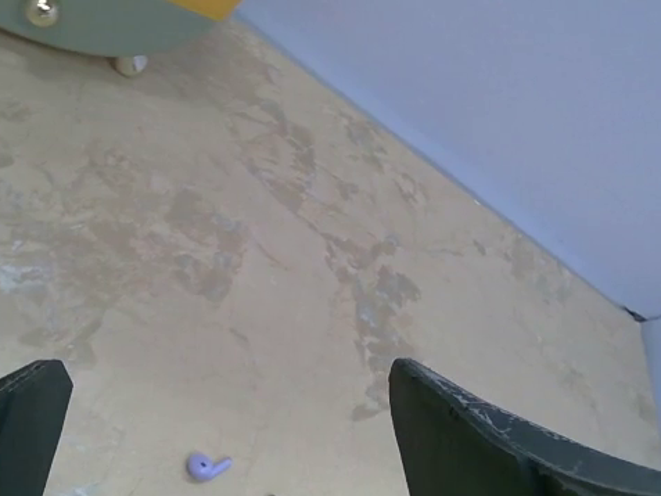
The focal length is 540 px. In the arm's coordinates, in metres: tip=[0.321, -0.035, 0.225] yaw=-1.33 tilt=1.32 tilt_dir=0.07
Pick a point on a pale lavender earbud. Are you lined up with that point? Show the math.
Pale lavender earbud: pixel (207, 467)
Where the gripper would land, going straight down: (35, 457)
Error right in the image ≈ 0.107 m
Error up in the image ≈ 0.000 m
Image right, in the arm's axes = (cos(yaw), sin(yaw)) = (cos(-1.33), sin(-1.33)) = (0.238, -0.971)
Image up, in the arm's axes = (-sin(yaw), cos(yaw)) = (0.971, 0.238)
Move = error right × image right + error up × image up = 0.107 × (0.238, -0.971) + 0.000 × (0.971, 0.238) = (0.025, -0.104) m
Goal = tip + move = (0.321, -0.035) + (0.025, -0.104) = (0.346, -0.139) m
Length of the move = √(0.025² + (-0.104)²) = 0.107 m
Lined up (within 0.02 m)? 0.107 ≥ 0.02, so no
